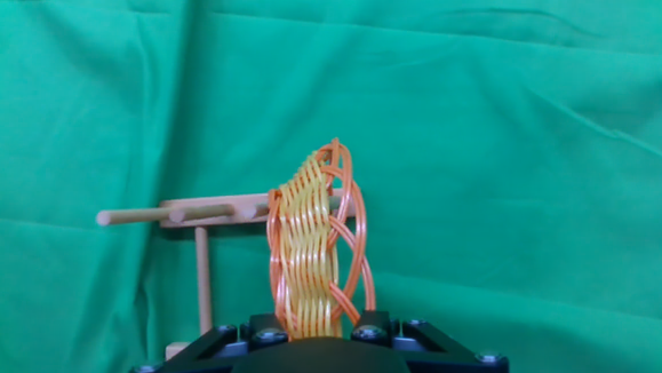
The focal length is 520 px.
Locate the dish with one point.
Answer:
(310, 245)

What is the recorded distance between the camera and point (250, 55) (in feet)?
1.310

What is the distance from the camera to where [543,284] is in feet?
1.233

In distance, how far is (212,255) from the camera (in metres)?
0.406

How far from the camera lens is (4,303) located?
414 mm

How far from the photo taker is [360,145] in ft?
1.289

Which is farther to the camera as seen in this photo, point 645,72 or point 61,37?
point 61,37

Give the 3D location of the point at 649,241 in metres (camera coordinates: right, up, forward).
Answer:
(0.223, -0.039, 0.366)

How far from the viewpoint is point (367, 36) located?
39.0cm

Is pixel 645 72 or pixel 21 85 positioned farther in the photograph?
pixel 21 85

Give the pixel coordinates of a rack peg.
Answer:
(188, 215)

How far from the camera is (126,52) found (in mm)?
398

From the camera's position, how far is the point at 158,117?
1.297ft

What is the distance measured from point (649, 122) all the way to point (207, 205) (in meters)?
0.323

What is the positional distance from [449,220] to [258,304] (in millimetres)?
159

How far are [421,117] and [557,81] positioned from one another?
99 millimetres

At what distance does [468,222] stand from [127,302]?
26.9 centimetres

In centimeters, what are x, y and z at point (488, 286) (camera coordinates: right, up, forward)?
(11.6, -7.3, 38.2)
